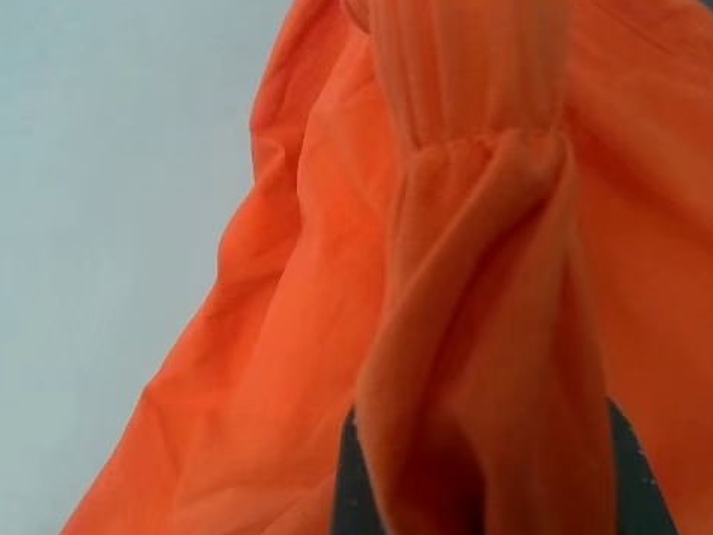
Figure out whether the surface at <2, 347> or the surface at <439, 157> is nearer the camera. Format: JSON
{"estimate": "surface at <439, 157>"}
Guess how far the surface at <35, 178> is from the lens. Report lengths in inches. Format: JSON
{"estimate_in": 12.3}
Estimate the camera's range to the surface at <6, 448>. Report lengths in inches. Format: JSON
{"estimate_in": 10.0}
